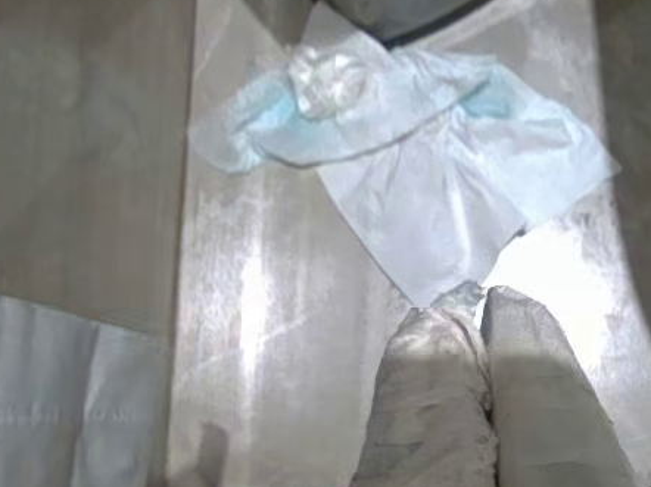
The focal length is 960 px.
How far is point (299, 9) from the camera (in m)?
0.649
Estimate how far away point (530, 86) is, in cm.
64.1
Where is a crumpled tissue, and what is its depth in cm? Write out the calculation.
Pixel: (413, 161)
Opposite edges: (352, 228), (472, 56)
Apparent span = sqrt((472 - 352)**2 + (228 - 56)**2) = 210 px
Actual span ~ 14.1 cm
Depth = focal length * actual span / apparent span = 960 * 14.1 / 210 = 64.5 cm
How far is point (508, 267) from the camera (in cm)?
63.3
